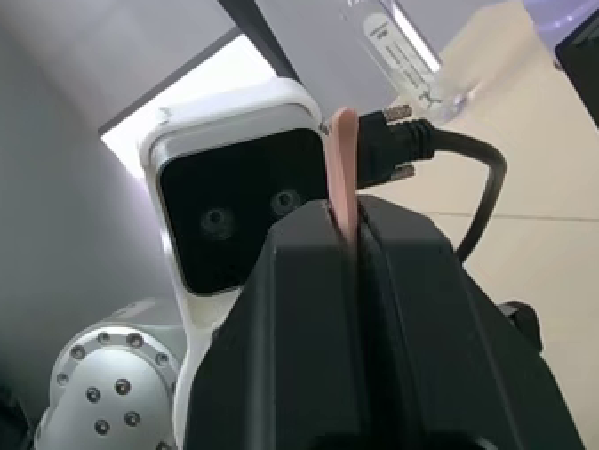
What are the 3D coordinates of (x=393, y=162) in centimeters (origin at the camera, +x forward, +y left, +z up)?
(17.9, -2.4, 1.6)

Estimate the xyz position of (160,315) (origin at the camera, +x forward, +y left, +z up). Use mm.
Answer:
(261, 52, -34)

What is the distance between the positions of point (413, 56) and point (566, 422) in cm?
65.8

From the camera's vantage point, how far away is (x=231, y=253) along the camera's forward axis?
0.17 meters

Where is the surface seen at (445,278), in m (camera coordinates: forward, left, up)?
(0.074, -0.015, -0.005)

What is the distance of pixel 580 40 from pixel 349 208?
0.572ft

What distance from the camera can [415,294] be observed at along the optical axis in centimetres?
7.1

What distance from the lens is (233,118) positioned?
0.526 feet

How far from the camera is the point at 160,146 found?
16.1 centimetres

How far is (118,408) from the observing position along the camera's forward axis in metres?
0.25

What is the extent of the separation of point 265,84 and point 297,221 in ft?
0.32

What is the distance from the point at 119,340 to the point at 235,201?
0.353 feet

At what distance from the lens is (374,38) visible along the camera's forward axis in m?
0.69

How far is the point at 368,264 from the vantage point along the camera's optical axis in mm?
77

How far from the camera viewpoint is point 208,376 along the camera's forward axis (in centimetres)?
6.9

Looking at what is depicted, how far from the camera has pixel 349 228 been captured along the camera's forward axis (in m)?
0.08
